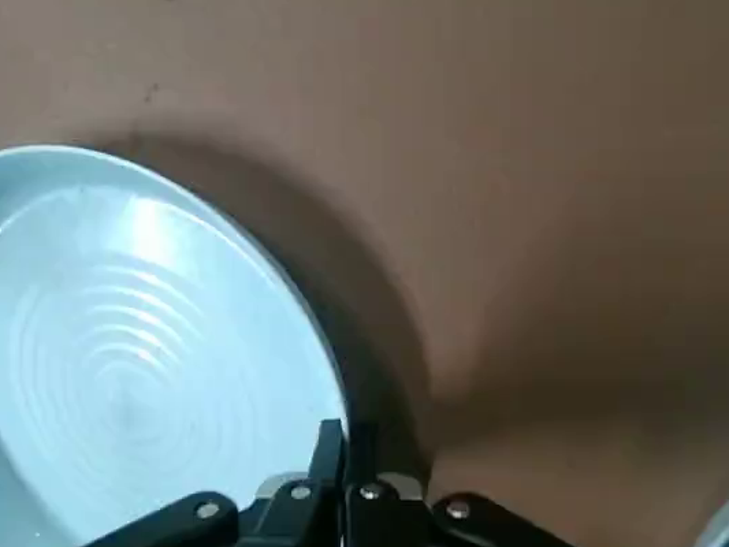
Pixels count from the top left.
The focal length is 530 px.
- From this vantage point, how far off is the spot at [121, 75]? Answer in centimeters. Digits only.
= 16.2
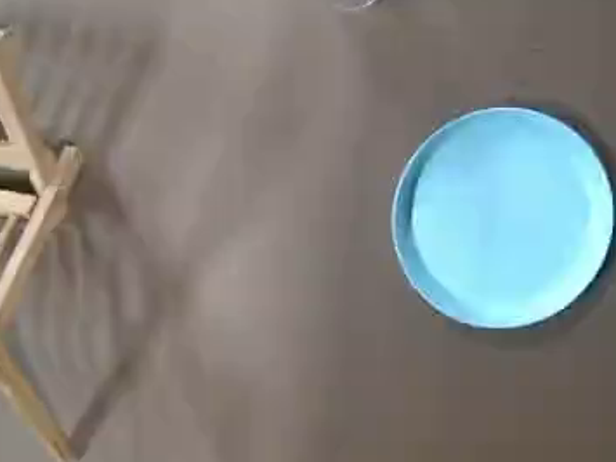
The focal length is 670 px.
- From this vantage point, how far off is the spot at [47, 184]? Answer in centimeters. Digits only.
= 57.9
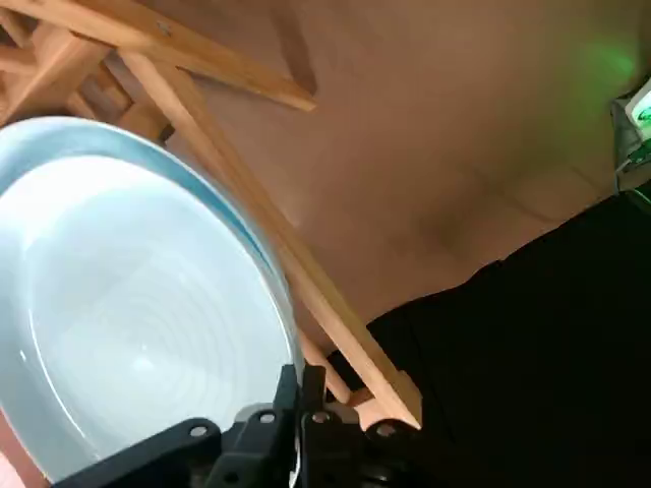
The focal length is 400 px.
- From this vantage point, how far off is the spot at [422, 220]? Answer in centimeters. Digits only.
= 52.0
